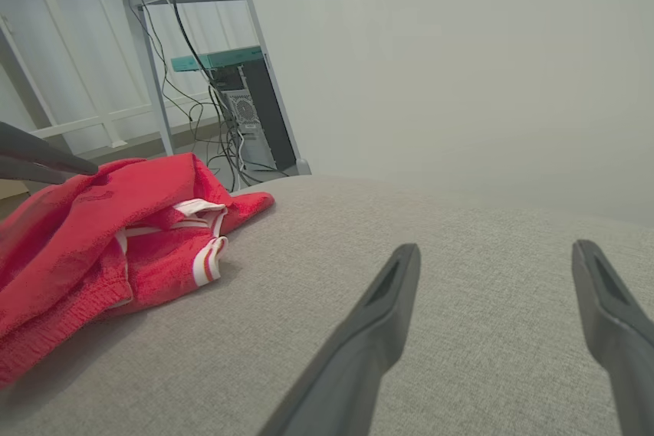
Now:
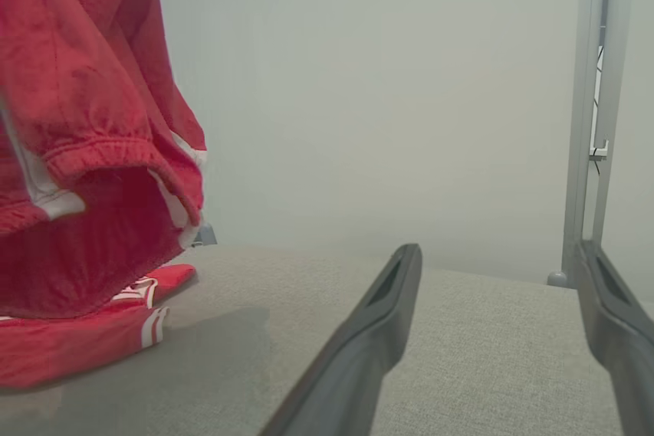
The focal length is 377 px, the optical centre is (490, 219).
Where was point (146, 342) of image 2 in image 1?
[200, 280]
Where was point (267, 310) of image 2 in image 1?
[341, 247]
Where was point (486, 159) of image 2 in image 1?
[605, 73]
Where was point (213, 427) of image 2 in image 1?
[252, 403]
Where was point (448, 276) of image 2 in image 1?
[564, 215]
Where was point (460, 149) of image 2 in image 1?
[570, 62]
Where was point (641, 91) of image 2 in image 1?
out of view
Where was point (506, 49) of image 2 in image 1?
out of view
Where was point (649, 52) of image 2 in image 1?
out of view
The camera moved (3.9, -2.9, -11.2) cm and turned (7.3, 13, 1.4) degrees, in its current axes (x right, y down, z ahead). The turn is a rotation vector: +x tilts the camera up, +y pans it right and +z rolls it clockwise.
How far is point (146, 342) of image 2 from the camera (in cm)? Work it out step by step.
Same point in image 1: (200, 280)
Lens distortion: too large to triangulate
Depth by eye ≈ 31.8 cm
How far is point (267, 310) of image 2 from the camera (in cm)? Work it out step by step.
Same point in image 1: (341, 247)
Lens distortion: small
Without the rotation = (341, 247) rotated by (-7.3, -13, -1.4) degrees = (227, 309)
Shift in x = 227 − 267 = -40 px
Pixels from centre = 227 − 490 = -263 px
Depth = (focal length × move right − pixels from centre × move ahead) ÷ shift = (377 × 3.9 − (-263) × (-11.2)) ÷ (-40) = (1470.3 − 2945.6) ÷ (-40) = -1475.3 ÷ (-40) = 36.9 cm
